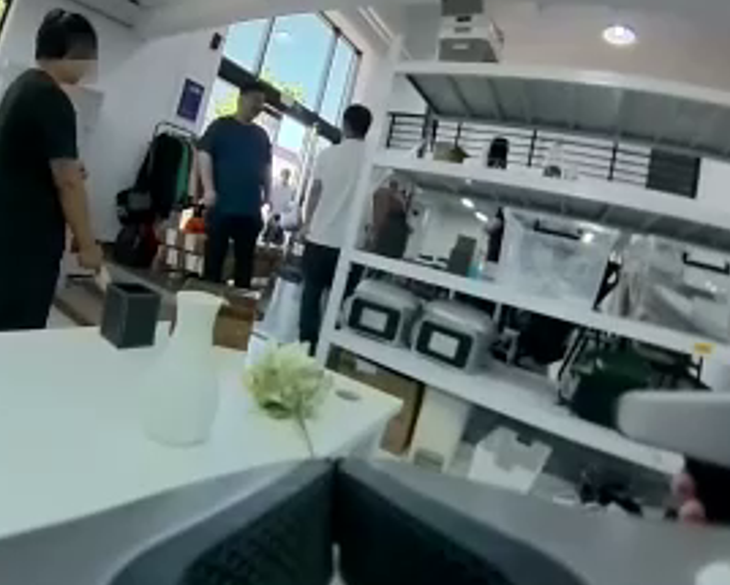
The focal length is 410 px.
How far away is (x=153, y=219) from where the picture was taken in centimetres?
357.9

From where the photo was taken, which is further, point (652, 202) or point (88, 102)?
point (88, 102)

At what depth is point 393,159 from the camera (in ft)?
5.26

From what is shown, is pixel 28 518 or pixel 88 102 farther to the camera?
pixel 88 102

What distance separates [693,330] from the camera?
121.8cm

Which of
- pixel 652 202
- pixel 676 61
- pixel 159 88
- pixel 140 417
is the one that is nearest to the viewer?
pixel 140 417

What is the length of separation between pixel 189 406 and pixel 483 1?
6.478ft

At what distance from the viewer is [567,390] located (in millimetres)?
1478

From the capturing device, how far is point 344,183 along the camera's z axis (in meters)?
2.25

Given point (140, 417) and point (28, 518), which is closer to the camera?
point (28, 518)

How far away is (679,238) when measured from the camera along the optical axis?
1540 millimetres

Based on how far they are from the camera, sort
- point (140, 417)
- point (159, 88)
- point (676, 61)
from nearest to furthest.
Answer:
point (140, 417) < point (159, 88) < point (676, 61)

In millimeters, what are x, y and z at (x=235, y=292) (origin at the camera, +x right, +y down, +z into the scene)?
(-334, 3, 1029)

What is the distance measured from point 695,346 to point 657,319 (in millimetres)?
161

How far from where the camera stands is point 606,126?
166.8 centimetres

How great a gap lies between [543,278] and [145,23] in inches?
156.07

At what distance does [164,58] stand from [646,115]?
4184 millimetres

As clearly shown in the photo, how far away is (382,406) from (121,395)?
492 millimetres

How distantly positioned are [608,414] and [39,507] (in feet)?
5.12

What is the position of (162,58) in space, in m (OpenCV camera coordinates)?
(-2.049, -2.388, 3.482)

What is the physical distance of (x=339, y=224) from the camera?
7.577 ft

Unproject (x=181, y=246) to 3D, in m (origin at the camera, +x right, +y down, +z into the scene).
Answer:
(-1.595, -0.390, 3.329)

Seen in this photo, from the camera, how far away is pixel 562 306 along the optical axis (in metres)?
1.33
